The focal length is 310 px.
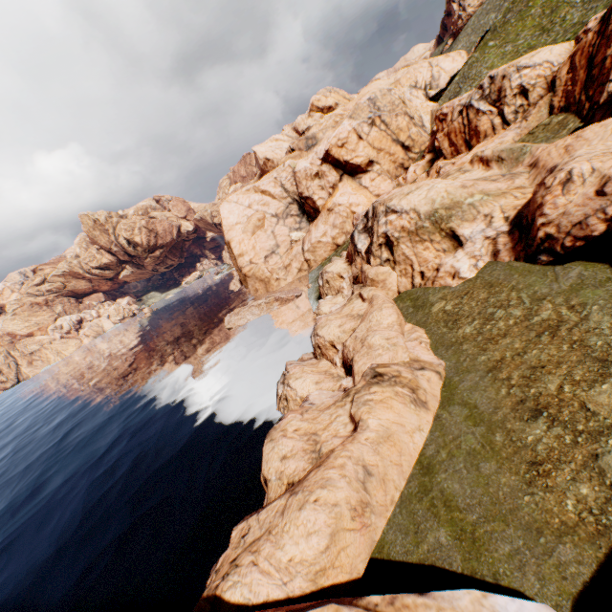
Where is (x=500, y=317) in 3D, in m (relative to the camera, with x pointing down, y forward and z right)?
(0.64, 16.27, 10.34)

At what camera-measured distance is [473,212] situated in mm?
21719

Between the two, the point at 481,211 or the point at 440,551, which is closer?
the point at 440,551

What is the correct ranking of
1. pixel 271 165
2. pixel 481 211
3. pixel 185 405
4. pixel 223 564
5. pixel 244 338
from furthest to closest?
1. pixel 271 165
2. pixel 244 338
3. pixel 185 405
4. pixel 481 211
5. pixel 223 564

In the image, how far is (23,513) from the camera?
27859 millimetres

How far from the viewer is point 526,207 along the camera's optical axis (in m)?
19.0

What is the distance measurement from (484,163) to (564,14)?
150 feet

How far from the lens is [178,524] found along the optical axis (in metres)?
18.1

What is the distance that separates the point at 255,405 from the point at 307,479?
15782 mm

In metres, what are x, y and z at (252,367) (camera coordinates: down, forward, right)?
(6.53, 32.41, -5.62)

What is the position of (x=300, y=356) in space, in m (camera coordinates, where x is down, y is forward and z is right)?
(4.86, 29.64, -0.51)

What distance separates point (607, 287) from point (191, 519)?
80.2ft

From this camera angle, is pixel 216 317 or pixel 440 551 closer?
pixel 440 551

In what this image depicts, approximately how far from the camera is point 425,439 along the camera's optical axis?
13211mm

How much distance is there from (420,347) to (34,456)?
49.4m

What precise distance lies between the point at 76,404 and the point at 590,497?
6483cm

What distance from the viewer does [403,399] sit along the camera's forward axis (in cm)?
1372

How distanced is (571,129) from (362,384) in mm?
30809

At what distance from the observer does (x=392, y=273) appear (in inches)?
1030

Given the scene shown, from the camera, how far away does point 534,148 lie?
27.3 metres

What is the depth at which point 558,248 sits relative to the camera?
15.8 m

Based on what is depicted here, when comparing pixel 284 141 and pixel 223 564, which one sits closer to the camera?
pixel 223 564

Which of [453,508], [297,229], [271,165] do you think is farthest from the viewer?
[271,165]
